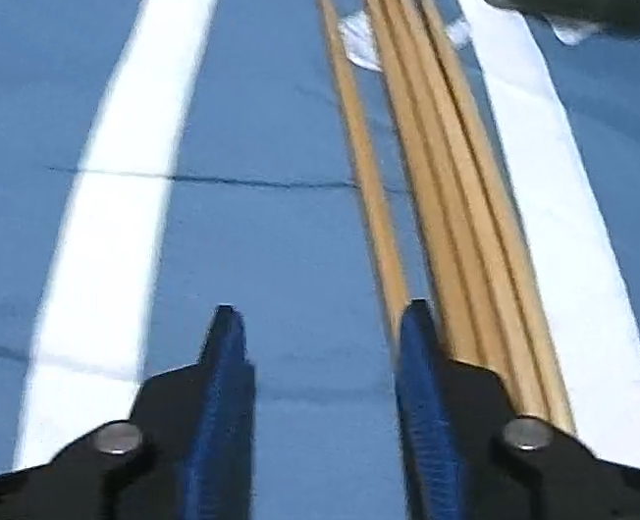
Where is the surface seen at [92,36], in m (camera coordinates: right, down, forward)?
(-0.087, -0.082, 0.206)

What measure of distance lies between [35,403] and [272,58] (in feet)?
0.458

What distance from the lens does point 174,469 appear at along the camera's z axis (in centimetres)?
8.1

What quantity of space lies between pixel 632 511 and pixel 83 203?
6.06 inches

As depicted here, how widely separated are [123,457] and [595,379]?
4.65 inches

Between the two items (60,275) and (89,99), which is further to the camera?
(89,99)

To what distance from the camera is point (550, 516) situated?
0.067 metres

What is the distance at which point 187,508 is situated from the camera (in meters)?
0.075

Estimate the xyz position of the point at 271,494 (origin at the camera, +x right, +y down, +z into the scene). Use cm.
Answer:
(-1.1, 5.2, 12.7)

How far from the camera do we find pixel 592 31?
0.233 meters

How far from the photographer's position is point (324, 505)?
0.126m

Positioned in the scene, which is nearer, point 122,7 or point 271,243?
point 271,243

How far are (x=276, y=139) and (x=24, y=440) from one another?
0.114 metres

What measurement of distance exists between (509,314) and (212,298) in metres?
0.075

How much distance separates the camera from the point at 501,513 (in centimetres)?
7.2

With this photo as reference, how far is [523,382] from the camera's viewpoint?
0.137 m

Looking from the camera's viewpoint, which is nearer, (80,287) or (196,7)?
(80,287)

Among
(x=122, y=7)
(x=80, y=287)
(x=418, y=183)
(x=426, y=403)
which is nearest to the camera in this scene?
(x=426, y=403)

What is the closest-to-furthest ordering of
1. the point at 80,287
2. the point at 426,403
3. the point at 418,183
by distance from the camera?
the point at 426,403 → the point at 80,287 → the point at 418,183

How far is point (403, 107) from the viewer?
7.50 inches

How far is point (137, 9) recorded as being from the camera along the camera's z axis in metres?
0.217

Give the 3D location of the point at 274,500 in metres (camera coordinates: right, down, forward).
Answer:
(-0.010, 0.053, 0.126)

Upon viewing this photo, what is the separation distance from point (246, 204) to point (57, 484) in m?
0.108
